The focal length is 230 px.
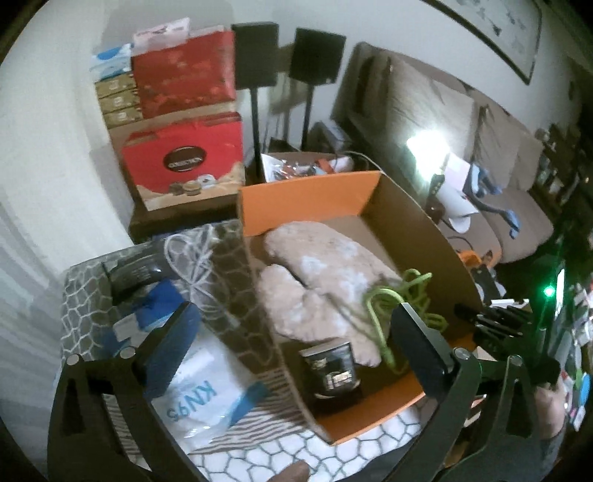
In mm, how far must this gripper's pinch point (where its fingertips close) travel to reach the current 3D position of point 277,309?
126

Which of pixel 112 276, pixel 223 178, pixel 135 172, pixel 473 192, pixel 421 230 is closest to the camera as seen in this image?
pixel 112 276

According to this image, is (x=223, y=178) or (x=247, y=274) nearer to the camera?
(x=247, y=274)

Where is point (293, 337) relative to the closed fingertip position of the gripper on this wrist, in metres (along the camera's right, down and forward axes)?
(-0.001, 0.074, 0.109)

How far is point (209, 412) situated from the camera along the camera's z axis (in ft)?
0.625

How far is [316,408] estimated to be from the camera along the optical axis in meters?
0.187

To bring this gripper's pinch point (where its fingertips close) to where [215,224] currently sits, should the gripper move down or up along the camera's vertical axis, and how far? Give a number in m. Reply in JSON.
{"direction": "up", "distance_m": 0.059}

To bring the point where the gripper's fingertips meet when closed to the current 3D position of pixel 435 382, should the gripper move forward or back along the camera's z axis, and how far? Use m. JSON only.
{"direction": "back", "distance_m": 0.069}

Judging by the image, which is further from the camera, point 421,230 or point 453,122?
point 453,122

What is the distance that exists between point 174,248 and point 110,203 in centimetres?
29.6

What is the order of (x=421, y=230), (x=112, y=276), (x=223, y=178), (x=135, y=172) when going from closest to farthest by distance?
1. (x=112, y=276)
2. (x=421, y=230)
3. (x=135, y=172)
4. (x=223, y=178)

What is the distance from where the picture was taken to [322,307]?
0.248 meters

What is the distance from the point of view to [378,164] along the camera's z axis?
0.678m

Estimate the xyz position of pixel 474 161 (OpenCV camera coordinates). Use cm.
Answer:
(100.5, -43.2, 92.9)

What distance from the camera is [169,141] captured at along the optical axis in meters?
0.461

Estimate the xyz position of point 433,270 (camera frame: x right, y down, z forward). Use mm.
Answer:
(204, 46, 292)

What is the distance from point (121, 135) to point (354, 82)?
94.1 cm

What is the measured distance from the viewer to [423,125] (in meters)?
0.718

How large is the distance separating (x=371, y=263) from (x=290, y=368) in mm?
169

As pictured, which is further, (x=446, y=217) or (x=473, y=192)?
(x=473, y=192)

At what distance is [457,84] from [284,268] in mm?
1256

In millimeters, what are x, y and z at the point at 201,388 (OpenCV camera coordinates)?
(-108, 171, 208)

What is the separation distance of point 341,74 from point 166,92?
2.563 ft

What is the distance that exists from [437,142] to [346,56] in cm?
55.0

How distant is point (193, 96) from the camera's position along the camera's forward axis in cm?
47.4

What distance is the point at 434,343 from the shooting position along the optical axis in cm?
7.0

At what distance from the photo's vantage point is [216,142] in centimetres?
52.3
